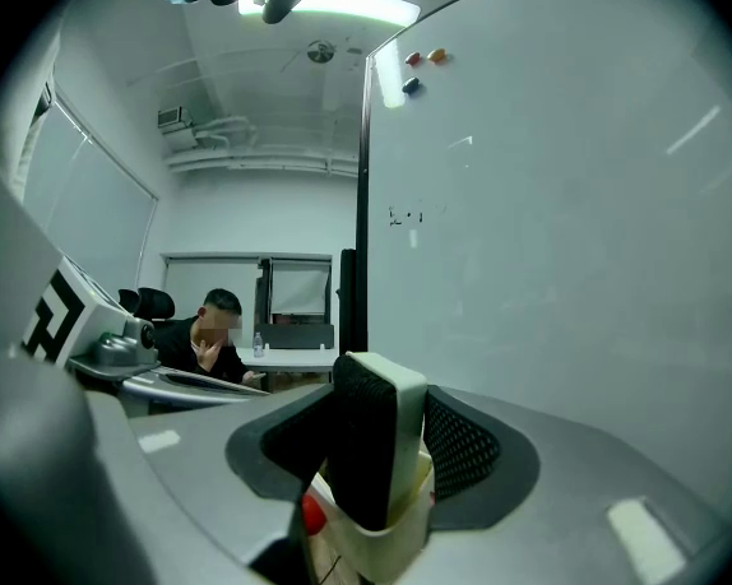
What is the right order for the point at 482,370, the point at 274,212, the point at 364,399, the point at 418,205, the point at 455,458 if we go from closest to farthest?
1. the point at 455,458
2. the point at 364,399
3. the point at 482,370
4. the point at 418,205
5. the point at 274,212

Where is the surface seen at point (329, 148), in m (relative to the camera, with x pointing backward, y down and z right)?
(-1.822, -1.571, -0.421)

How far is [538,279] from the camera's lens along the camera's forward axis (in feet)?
0.32

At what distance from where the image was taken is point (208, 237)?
187.3cm

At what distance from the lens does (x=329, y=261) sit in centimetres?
222.2

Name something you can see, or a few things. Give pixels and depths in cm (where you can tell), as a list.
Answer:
- eraser (375, 433): 8.6 cm
- white box (402, 543)

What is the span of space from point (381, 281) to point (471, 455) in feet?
0.56

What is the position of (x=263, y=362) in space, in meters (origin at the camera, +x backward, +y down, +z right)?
(-1.285, 0.505, -0.751)

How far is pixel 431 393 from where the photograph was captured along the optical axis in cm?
9.0

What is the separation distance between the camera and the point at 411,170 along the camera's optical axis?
186 millimetres

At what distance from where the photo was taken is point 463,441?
60mm

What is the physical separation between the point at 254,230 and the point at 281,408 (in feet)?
7.87

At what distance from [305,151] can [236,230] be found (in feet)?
3.80

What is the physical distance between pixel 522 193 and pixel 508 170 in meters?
0.02

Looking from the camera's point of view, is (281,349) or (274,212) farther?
(274,212)

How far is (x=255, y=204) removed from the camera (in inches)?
78.46

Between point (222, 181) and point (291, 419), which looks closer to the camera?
point (291, 419)

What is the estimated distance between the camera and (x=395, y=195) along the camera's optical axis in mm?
200
